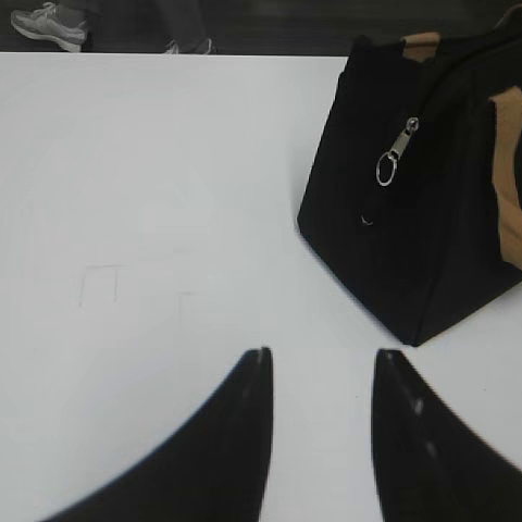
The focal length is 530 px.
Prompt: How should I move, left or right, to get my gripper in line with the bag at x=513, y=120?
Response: right

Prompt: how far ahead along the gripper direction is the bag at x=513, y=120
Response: 0.190 m

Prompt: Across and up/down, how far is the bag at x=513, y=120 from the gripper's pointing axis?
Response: right 0.103 m; up 0.035 m

